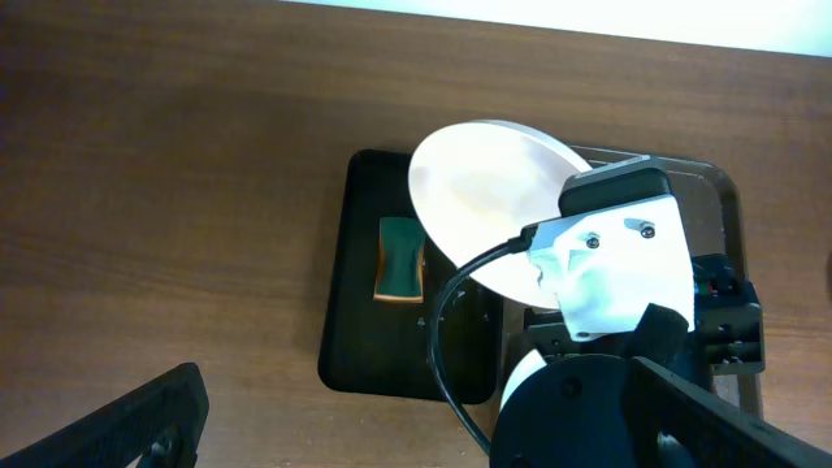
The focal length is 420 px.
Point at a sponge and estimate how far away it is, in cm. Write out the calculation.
Pixel: (399, 286)
Edge pixels: (398, 302), (400, 217)
Size in the image = sqrt((400 - 398)**2 + (302 - 217)**2) = 85 px
True size ~ 9.8 cm
Depth = focal length * true size / size in the image = 420 * 9.8 / 85 = 48.4 cm
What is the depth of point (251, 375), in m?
0.460
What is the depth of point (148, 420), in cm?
7.4
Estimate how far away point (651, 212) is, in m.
0.161
